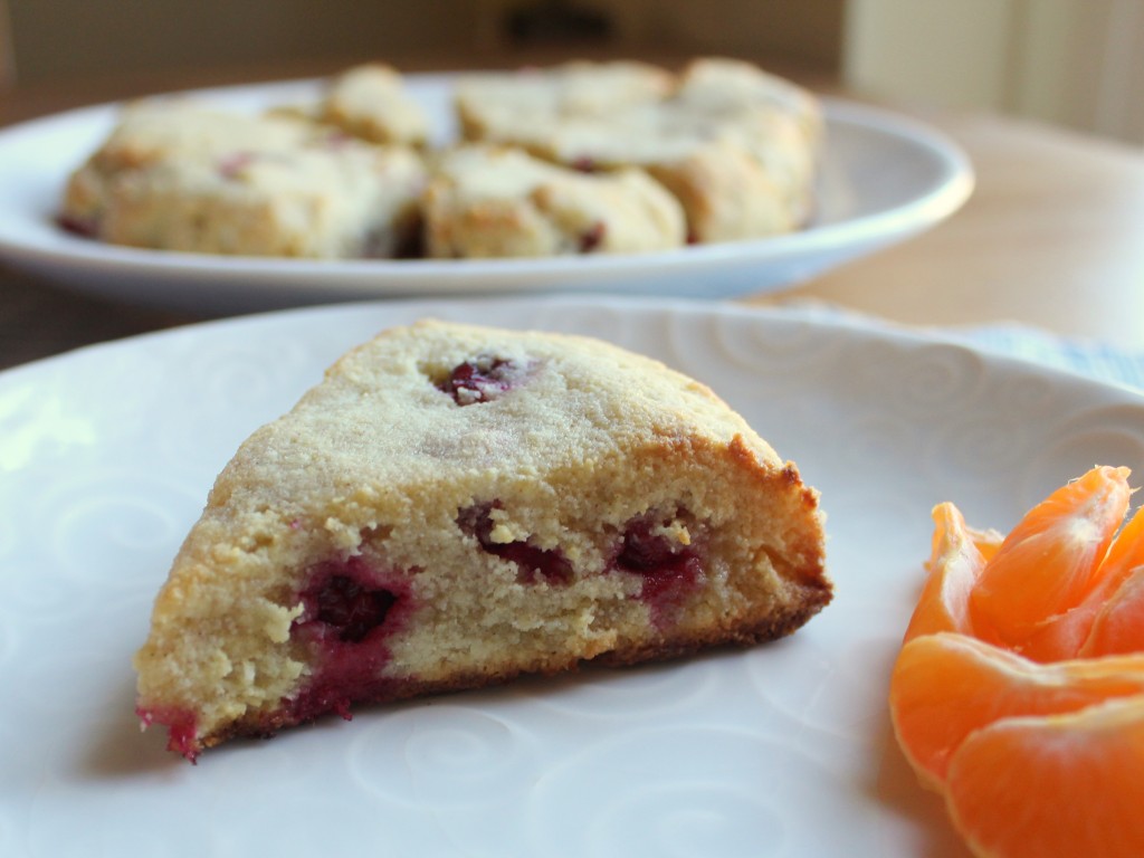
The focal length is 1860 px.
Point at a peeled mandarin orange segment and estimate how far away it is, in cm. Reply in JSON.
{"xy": [1051, 556], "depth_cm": 25.2}
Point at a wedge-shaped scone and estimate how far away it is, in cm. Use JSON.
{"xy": [473, 533], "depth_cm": 26.9}
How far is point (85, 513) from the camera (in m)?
0.298
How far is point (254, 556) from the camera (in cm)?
25.9
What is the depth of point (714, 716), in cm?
26.3
